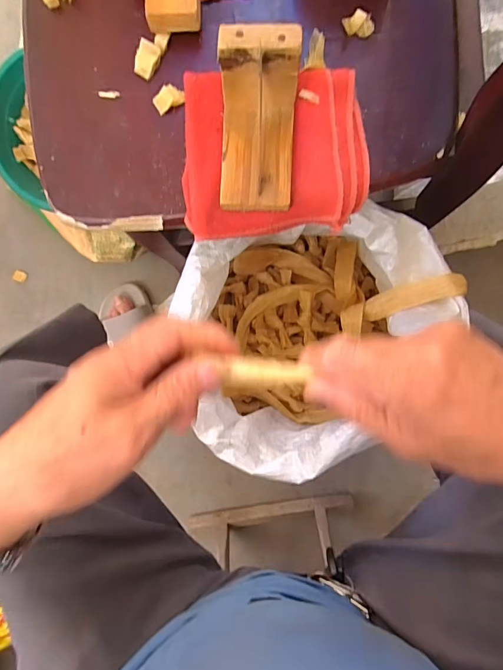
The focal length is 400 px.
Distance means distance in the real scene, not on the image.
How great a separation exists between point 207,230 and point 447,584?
0.37 meters

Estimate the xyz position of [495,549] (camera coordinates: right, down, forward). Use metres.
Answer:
(0.194, 0.170, 0.318)

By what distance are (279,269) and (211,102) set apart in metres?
0.27

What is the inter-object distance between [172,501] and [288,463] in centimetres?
44.6

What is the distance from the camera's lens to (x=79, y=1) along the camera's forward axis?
379 millimetres

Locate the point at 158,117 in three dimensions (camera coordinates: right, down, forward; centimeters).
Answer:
(-8.6, -20.1, 37.0)

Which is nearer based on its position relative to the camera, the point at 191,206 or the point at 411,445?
the point at 411,445

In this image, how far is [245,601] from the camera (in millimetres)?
335

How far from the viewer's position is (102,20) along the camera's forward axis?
37.7 centimetres

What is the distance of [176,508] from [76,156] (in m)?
0.65

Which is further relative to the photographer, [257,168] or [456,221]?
[456,221]

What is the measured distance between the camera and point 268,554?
795mm

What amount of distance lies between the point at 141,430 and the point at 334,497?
2.153 ft

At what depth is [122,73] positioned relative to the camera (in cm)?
37.1

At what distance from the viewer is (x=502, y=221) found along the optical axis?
58.0cm

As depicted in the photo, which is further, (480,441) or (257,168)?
(257,168)

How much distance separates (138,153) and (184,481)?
623mm

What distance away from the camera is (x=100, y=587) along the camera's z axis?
13.34 inches

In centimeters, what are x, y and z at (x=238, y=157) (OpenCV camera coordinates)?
(-1.1, -15.2, 34.3)

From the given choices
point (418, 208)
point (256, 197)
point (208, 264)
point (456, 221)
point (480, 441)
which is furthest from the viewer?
point (456, 221)

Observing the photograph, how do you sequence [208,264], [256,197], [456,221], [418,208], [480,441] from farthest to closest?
[456,221] → [418,208] → [208,264] → [256,197] → [480,441]

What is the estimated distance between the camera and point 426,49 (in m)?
0.36

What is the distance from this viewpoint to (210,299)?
0.43 metres
